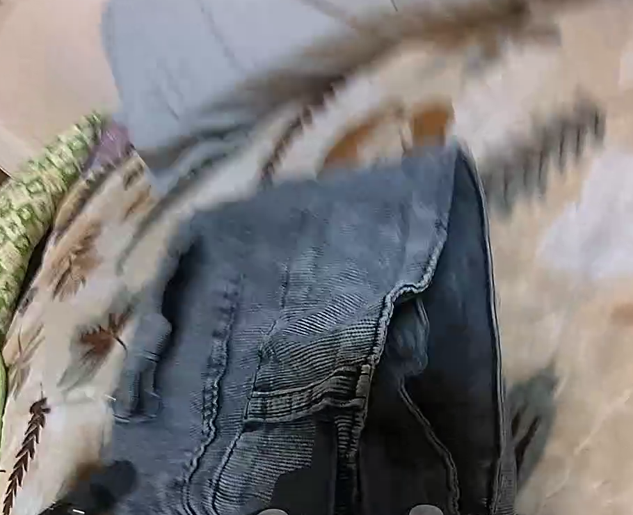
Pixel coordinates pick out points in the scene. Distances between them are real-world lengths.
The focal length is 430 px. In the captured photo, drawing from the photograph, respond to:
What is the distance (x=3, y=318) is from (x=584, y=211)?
0.842 m

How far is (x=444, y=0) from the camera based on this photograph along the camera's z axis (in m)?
0.346

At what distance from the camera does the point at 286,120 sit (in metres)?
0.461

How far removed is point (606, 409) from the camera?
0.141 meters

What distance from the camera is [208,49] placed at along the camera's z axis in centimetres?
44.1

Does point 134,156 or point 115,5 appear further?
point 134,156

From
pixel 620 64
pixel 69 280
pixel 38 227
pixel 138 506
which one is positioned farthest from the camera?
pixel 38 227

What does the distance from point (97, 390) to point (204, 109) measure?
1.061 feet

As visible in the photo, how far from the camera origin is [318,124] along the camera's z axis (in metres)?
0.417

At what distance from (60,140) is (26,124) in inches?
17.74

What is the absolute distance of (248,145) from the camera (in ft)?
1.566

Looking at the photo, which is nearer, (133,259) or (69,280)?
(133,259)

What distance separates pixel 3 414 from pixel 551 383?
0.682 metres

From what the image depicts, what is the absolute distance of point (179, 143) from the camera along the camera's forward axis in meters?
0.496

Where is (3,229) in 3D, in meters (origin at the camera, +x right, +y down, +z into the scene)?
(-0.574, -0.076, 0.633)

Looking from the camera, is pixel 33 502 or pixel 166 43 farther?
pixel 166 43

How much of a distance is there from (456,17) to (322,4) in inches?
5.24

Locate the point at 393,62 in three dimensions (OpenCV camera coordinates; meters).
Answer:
(0.077, -0.207, 0.414)

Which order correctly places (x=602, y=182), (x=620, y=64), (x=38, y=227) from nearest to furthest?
(x=602, y=182), (x=620, y=64), (x=38, y=227)

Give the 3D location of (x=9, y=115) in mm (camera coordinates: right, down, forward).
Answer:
(-882, -448, 956)

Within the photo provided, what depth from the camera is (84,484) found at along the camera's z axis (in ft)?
0.535

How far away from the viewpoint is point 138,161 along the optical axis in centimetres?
66.5

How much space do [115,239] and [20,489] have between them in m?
0.352
